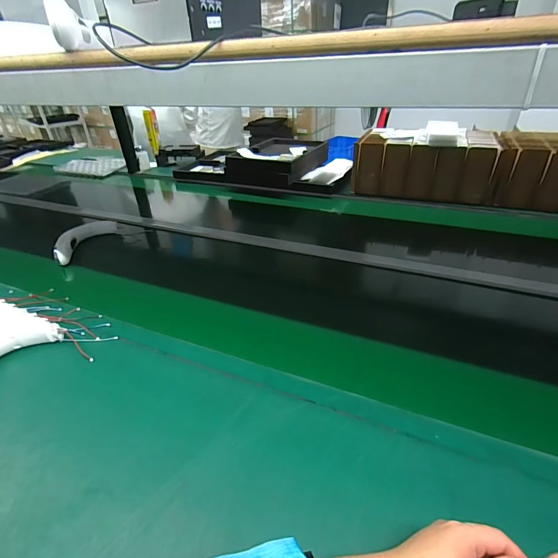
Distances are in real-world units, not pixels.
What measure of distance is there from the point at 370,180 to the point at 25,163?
6.447 ft

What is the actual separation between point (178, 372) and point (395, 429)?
0.35 m

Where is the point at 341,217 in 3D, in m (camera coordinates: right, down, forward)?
(0.256, -0.252, 1.364)

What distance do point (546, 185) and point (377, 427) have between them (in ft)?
3.43

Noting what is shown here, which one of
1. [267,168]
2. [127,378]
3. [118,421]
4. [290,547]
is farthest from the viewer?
[267,168]

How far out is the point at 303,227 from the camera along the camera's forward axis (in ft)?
4.75

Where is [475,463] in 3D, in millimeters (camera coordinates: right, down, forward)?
(244, 229, 412)

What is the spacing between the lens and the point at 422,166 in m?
1.15

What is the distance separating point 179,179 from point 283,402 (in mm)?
1254

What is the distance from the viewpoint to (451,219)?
1.19 m

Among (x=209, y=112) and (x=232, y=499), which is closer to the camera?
(x=232, y=499)

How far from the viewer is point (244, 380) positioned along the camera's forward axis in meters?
0.54

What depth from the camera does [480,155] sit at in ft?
3.49

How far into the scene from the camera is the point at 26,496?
41.0cm

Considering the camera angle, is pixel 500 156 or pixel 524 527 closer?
pixel 524 527

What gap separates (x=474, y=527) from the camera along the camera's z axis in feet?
1.00

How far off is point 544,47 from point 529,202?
1.07 metres

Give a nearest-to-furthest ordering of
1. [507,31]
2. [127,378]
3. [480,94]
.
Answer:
[507,31] → [480,94] → [127,378]

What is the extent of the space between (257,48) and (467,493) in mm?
535

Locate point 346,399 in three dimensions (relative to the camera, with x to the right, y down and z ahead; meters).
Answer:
(0.102, 0.182, 0.501)

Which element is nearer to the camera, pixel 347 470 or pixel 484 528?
pixel 484 528

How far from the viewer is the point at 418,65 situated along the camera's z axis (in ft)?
0.89

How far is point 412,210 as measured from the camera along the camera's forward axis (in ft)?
4.08
